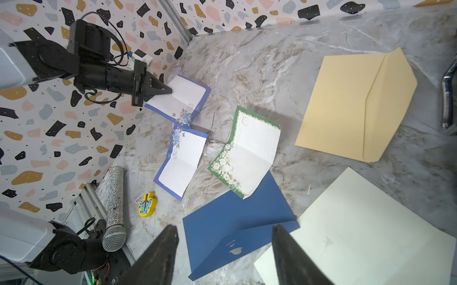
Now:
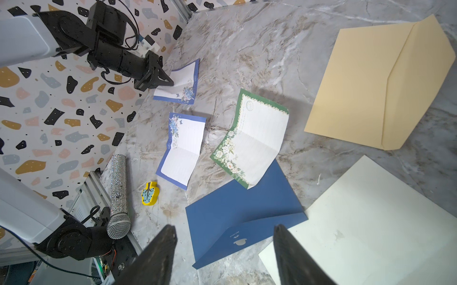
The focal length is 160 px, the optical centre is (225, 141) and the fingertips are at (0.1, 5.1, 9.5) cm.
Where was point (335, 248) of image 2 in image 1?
[325, 254]
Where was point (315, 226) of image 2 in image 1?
[306, 234]
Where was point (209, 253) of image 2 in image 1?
[206, 263]
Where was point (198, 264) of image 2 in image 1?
[194, 275]
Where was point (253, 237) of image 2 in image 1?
[249, 246]
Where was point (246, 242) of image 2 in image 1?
[242, 250]
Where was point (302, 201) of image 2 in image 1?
[294, 210]
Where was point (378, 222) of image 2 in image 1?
[362, 228]
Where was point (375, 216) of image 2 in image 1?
[360, 223]
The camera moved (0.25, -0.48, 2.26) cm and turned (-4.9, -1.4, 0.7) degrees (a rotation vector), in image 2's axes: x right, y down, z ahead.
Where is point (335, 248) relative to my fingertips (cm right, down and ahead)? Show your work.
Same point in image 1: (325, 254)
Lens distortion: small, but non-square pixels can throw off triangulation
Depth by eye ~ 21.9 cm
Right of the camera ~ 15.1 cm
Down from the camera ~ 13.7 cm
Offset = (right, down, depth) - fingertips = (15.1, 13.7, 21.9) - (0.1, 5.1, 9.5) = (15.0, 8.6, 12.4) cm
Between the fingers? no
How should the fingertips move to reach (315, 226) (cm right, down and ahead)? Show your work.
Same point in image 1: (306, 234)
Lens distortion: small
Without the rotation = (306, 234) rotated by (4.9, 1.4, -0.7) degrees = (308, 217)
Disparity in y = 217 - 226 = -9 px, too small to triangulate
Depth by eye ~ 23.8 cm
Right of the camera ~ 13.4 cm
Down from the camera ~ 11.8 cm
Offset = (right, down, depth) - fingertips = (13.4, 11.8, 23.8) - (0.1, 5.1, 9.5) = (13.3, 6.7, 14.3) cm
Between the fingers? no
